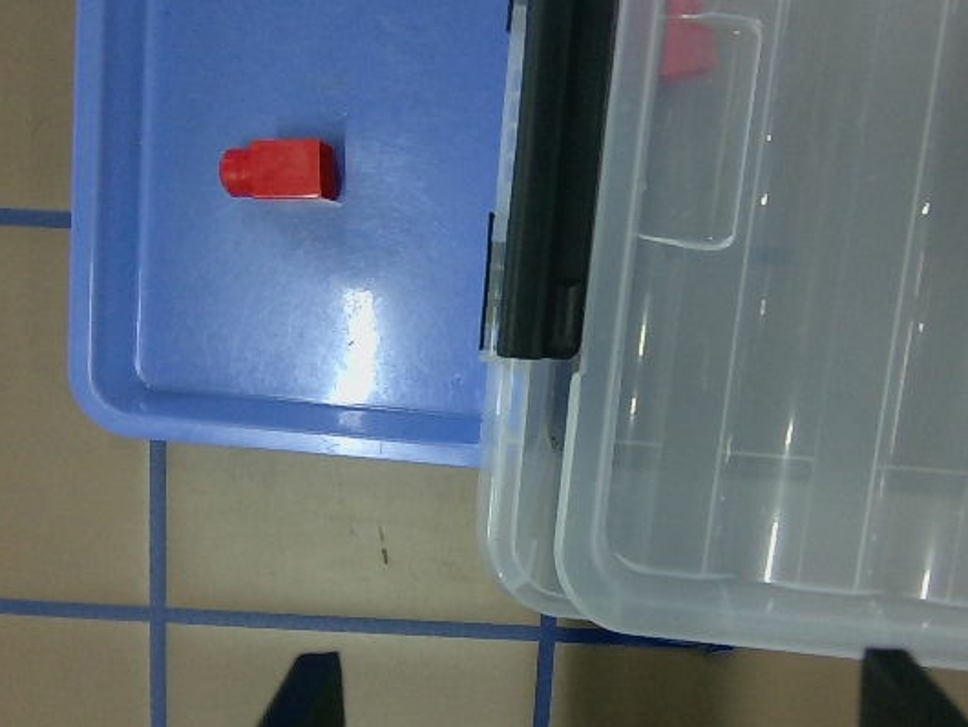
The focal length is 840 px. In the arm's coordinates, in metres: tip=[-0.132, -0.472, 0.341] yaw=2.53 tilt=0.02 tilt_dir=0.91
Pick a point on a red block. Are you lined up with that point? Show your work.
Red block: pixel (271, 168)
Spot straight below the gripper: (563, 381)
Gap right in the image ≈ -0.158 m
Gap up in the image ≈ 0.123 m
Image right, in the arm's axes = (cos(yaw), sin(yaw)) = (cos(2.53), sin(2.53)) = (-0.819, 0.574)
Image up, in the arm's axes = (-sin(yaw), cos(yaw)) = (-0.574, -0.819)
Move = gap right × image right + gap up × image up = -0.158 × (-0.819, 0.574) + 0.123 × (-0.574, -0.819) = (0.059, -0.191) m
New position = tip + move = (-0.132, -0.472) + (0.059, -0.191) = (-0.073, -0.663) m
Distance to move = √(0.059² + (-0.191)²) = 0.200 m
Lined up (within 0.02 m)? 0.200 ≥ 0.02, so no
